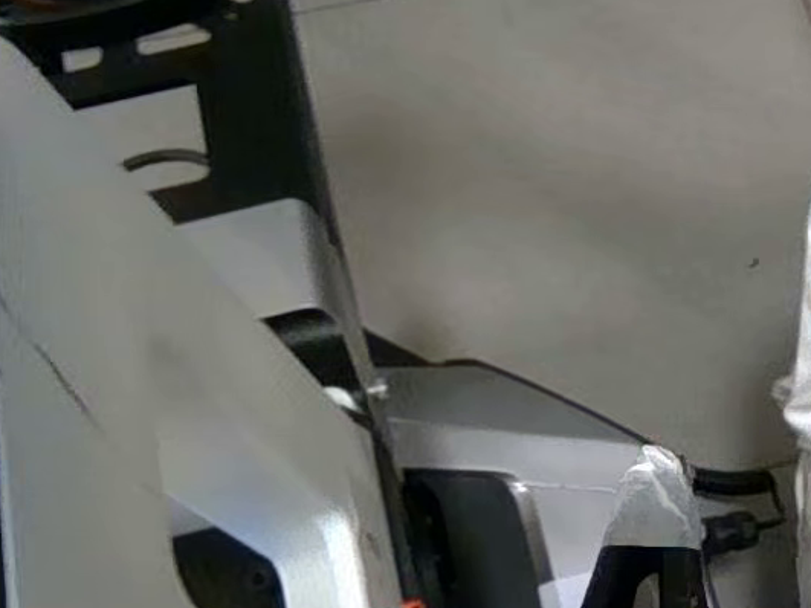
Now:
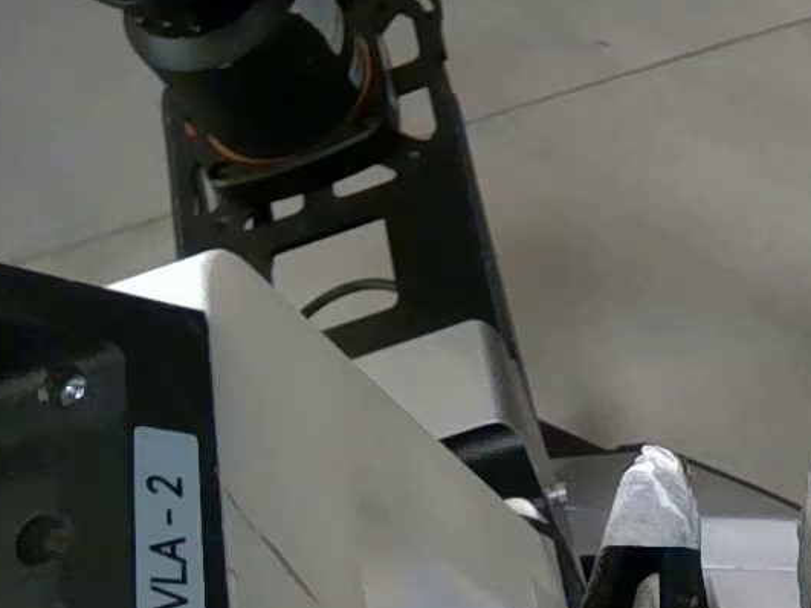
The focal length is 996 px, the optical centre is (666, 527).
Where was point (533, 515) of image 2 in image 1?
[351, 406]
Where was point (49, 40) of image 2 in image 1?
out of view
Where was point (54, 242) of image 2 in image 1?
out of view
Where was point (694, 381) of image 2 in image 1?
[526, 305]
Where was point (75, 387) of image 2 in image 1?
out of view
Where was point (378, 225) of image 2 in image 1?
[187, 90]
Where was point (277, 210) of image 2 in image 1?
[69, 61]
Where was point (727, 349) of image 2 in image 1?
[562, 275]
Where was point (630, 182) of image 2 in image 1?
[468, 95]
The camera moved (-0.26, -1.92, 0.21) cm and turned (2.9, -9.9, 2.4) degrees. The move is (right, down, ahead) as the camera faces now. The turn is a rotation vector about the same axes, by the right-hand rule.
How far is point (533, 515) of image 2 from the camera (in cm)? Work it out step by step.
Same point in image 1: (351, 406)
Lens distortion: small
Corrected for the turn = (351, 406) rotated by (-2.9, 9.9, -2.4) degrees = (530, 470)
Parallax in y = 470 - 515 = -45 px
Pixels from centre = 470 - 527 = -57 px
Depth = (focal length · move down - pixels from centre · move ahead) / parallax = (996 · (-1.92) - (-57) · 0.21) / (-45) = (-1912.32 - (-11.97)) / (-45) = -1900.35 / (-45) = 42.2 cm
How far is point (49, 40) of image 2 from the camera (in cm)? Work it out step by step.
Same point in image 1: out of view, so can't triangulate
Depth ≈ 126.3 cm
